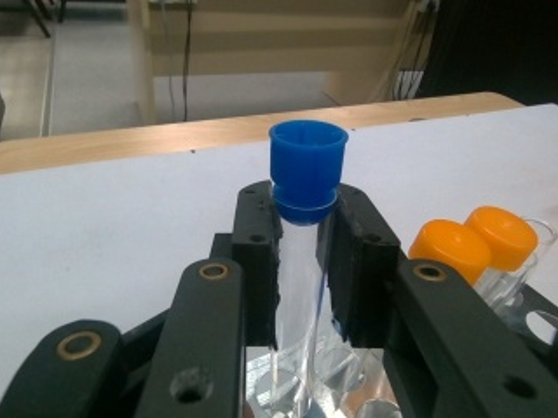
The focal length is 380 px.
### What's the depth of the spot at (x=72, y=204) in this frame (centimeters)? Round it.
29

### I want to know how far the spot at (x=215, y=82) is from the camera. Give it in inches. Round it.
91

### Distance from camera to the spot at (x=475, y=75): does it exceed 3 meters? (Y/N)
N

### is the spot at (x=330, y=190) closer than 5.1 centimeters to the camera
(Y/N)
N

